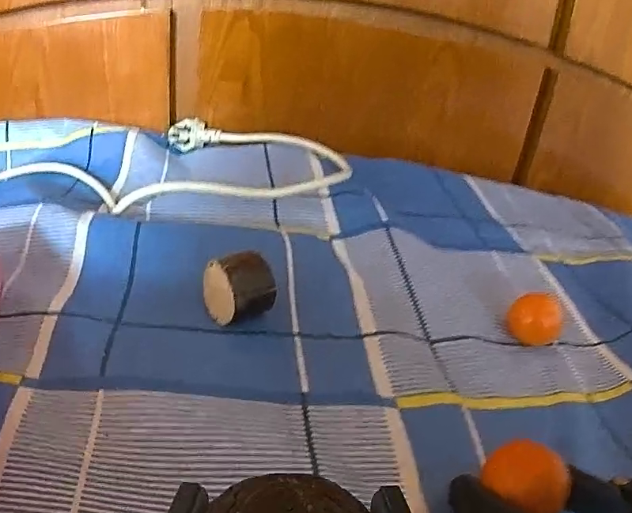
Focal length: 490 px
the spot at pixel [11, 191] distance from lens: 34 centimetres.
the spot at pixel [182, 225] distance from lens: 31 centimetres.
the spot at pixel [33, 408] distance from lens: 18 centimetres.
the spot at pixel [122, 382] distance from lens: 21 centimetres.
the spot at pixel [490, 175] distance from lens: 55 centimetres.
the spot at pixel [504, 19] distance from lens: 45 centimetres.
